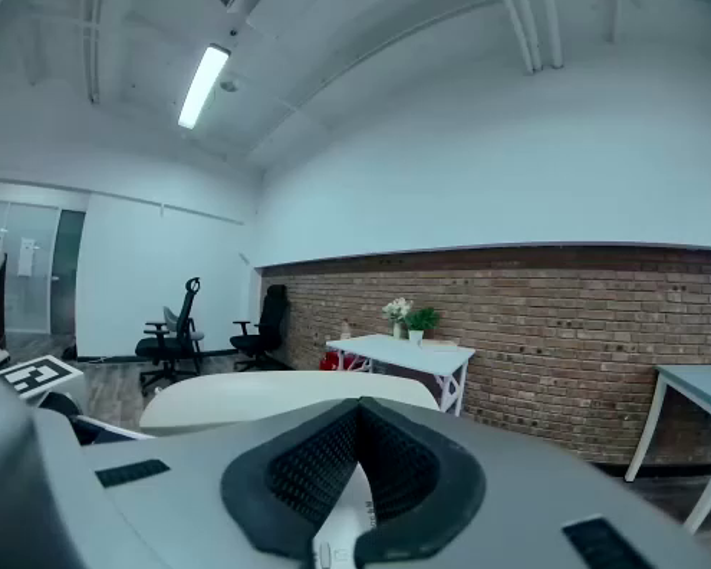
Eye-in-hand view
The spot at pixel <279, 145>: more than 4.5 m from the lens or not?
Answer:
nope
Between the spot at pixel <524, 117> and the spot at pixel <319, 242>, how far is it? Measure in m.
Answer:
2.066 m
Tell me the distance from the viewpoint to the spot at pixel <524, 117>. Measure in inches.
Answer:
40.6 in
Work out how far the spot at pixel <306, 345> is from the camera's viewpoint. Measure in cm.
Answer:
243.6 cm
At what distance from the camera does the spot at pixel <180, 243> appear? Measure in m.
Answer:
2.541 m
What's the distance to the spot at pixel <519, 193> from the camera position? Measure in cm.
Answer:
109.2 cm
